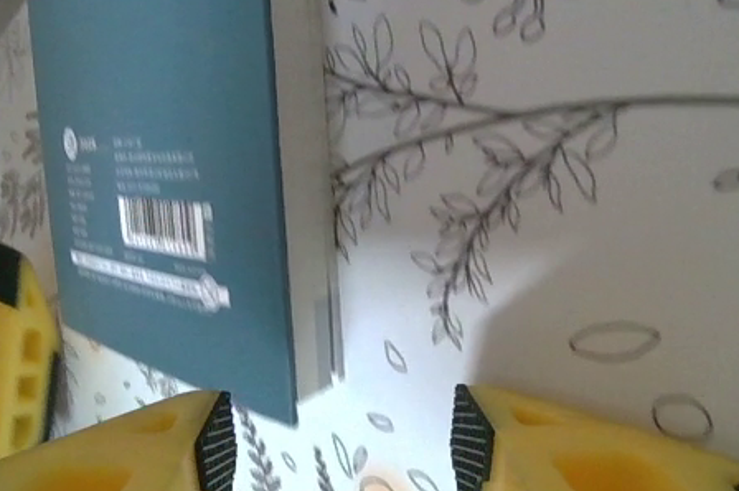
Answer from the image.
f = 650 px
Where's the book located at (150, 58) relative to the claw, left or right?
Left.
fingertips to the book located at (150, 58), forward component along the tool axis only, in m?
About 0.05 m.
